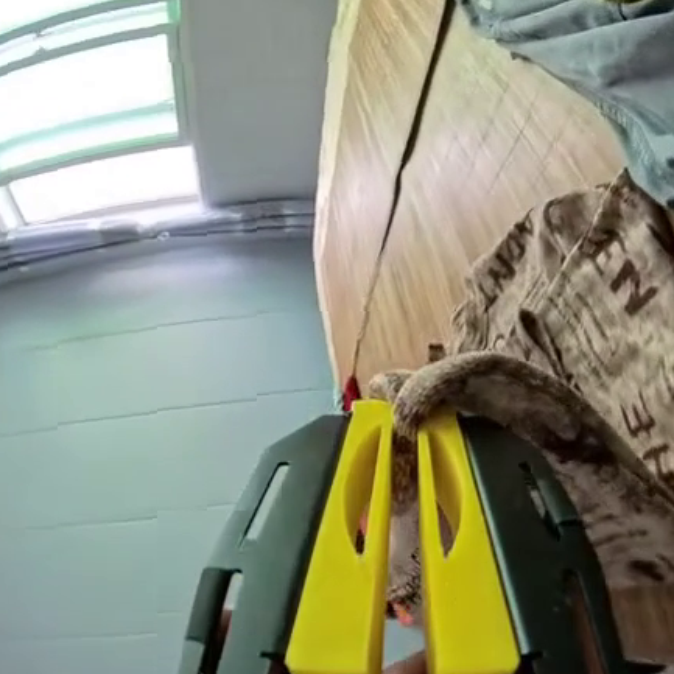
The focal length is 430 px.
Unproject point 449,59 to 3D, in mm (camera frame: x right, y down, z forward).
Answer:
(131, -373, 513)

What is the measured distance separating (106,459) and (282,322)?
3.610ft

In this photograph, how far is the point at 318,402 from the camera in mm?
2095

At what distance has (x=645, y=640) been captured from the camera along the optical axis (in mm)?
211

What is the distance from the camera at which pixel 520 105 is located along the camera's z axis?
374mm

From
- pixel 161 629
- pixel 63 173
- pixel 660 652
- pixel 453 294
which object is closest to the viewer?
pixel 660 652

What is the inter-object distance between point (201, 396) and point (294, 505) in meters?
2.087

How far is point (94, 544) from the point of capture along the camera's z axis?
1.617 metres

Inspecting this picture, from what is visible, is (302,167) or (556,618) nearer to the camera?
(556,618)

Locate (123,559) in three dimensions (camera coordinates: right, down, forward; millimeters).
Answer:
(-951, 889, 1595)

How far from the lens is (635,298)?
0.746 ft

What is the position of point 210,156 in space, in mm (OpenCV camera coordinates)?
(-649, -920, 2128)

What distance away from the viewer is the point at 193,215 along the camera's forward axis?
7.870 feet

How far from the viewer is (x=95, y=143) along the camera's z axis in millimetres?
2143

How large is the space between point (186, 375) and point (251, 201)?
1.026 m

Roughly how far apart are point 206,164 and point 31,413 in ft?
4.943

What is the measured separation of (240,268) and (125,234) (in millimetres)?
701

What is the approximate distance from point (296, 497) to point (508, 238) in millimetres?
367

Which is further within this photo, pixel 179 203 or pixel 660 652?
pixel 179 203

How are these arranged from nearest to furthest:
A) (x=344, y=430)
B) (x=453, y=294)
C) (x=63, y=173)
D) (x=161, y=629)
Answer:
(x=344, y=430)
(x=453, y=294)
(x=161, y=629)
(x=63, y=173)

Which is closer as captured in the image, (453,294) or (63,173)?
(453,294)

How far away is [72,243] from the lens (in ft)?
7.543

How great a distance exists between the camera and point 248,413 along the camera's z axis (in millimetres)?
2028
